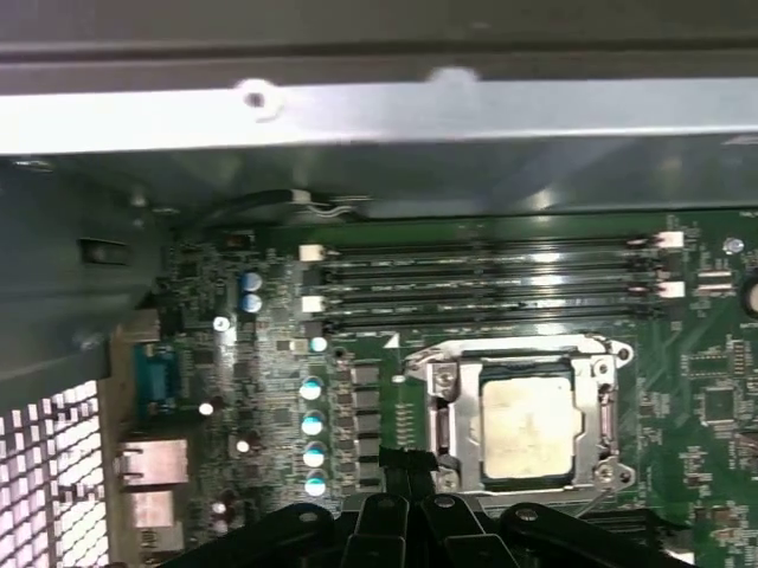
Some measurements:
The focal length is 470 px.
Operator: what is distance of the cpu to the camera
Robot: 204 mm
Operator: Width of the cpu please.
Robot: 45 mm
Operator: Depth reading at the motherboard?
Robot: 215 mm
